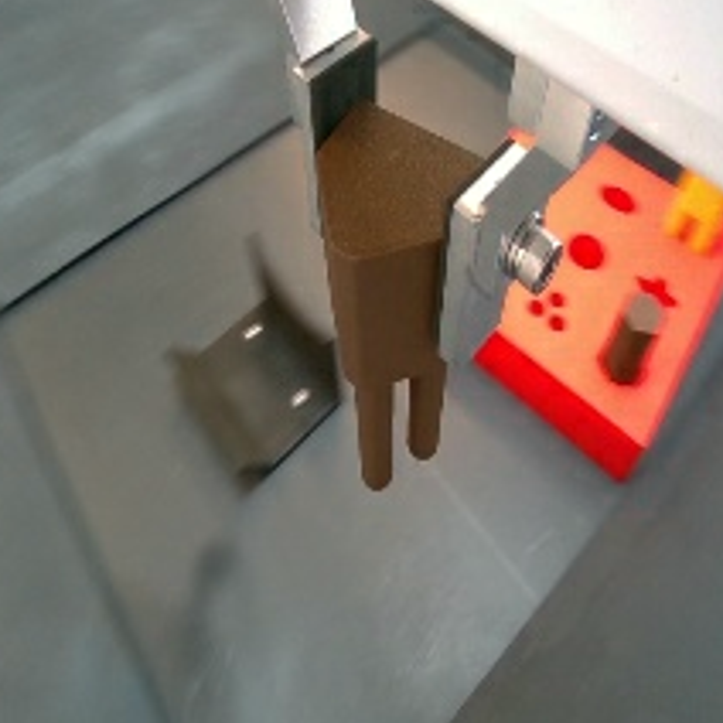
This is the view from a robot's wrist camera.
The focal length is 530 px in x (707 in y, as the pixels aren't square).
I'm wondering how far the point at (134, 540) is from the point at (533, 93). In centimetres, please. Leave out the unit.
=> 43.1
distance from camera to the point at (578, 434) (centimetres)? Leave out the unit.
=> 44.8
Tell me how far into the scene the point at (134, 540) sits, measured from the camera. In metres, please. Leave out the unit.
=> 0.439
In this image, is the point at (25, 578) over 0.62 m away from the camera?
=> no
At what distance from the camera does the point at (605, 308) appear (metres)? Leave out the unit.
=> 0.459
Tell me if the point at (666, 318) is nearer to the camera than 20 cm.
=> no
